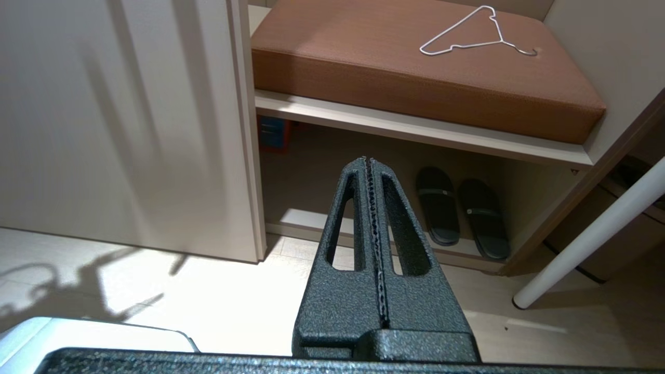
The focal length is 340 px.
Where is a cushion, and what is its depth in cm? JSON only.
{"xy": [335, 53], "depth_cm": 62.1}
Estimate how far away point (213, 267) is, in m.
0.858
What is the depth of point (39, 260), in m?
0.822
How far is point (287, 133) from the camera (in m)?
1.035
